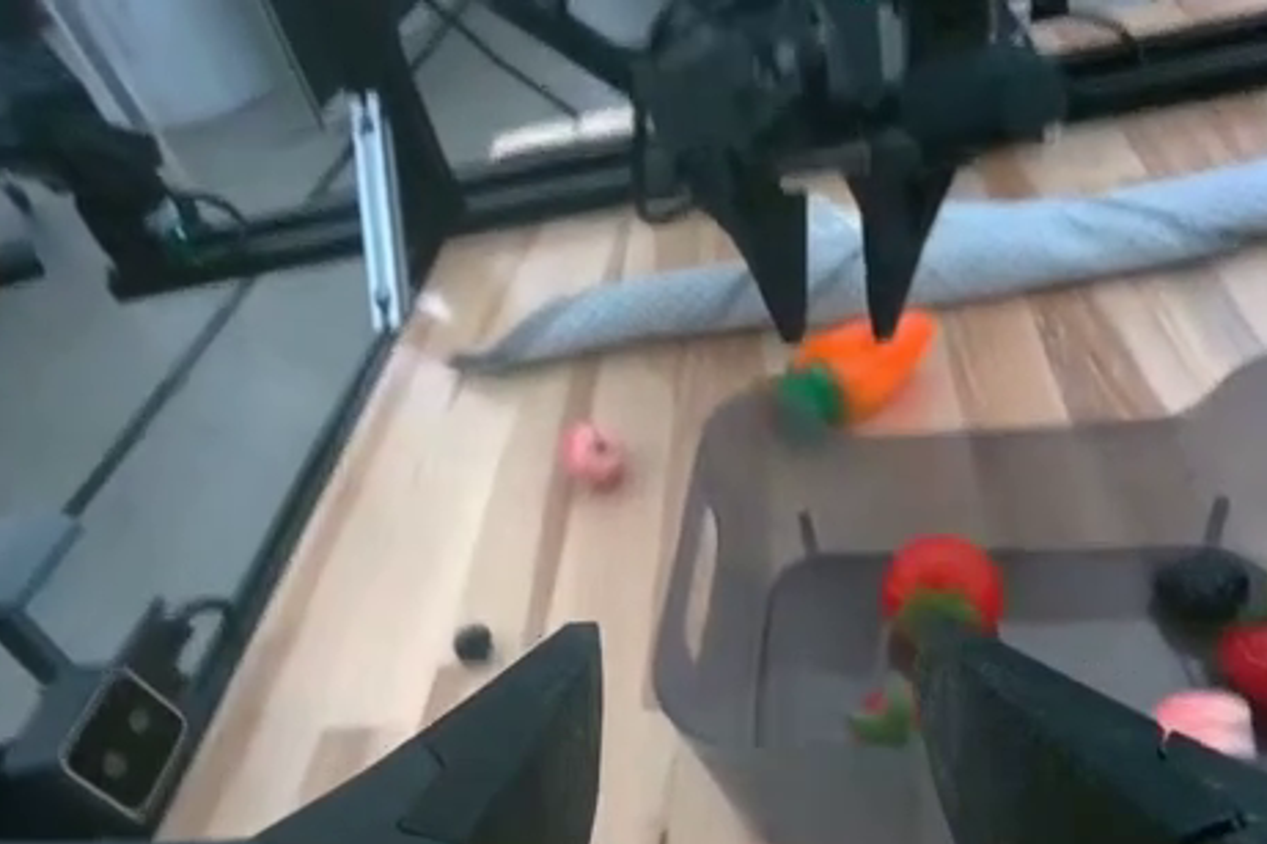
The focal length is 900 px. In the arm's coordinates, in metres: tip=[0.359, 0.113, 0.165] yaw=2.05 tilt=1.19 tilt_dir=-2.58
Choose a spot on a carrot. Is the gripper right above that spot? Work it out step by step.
Carrot: pixel (861, 369)
Going straight down, the gripper lands: below the image
Gap right in the image ≈ 0.042 m
Gap up in the image ≈ 0.257 m
Image right, in the arm's axes = (cos(yaw), sin(yaw)) = (cos(2.05), sin(2.05)) = (-0.461, 0.887)
Image up, in the arm's axes = (-sin(yaw), cos(yaw)) = (-0.887, -0.461)
Move = gap right × image right + gap up × image up = 0.042 × (-0.461, 0.887) + 0.257 × (-0.887, -0.461) = (-0.247, -0.081) m
Target = tip + move = (0.359, 0.113) + (-0.247, -0.081) = (0.112, 0.032) m
Distance to move = √((-0.247)² + (-0.081)²) = 0.260 m
Lined up (within 0.02 m)? 0.260 ≥ 0.02, so no
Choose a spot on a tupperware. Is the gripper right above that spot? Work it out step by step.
Tupperware: pixel (1034, 595)
Going straight down, the gripper lands: below the image
Gap right in the image ≈ 0.085 m
Gap up in the image ≈ 0.143 m
Image right, in the arm's axes = (cos(yaw), sin(yaw)) = (cos(2.05), sin(2.05)) = (-0.461, 0.887)
Image up, in the arm's axes = (-sin(yaw), cos(yaw)) = (-0.887, -0.461)
Move = gap right × image right + gap up × image up = 0.085 × (-0.461, 0.887) + 0.143 × (-0.887, -0.461) = (-0.166, 0.009) m
Target = tip + move = (0.359, 0.113) + (-0.166, 0.009) = (0.193, 0.122) m
Distance to move = √((-0.166)² + 0.009²) = 0.166 m
Lined up (within 0.02 m)? 0.166 ≥ 0.02, so no
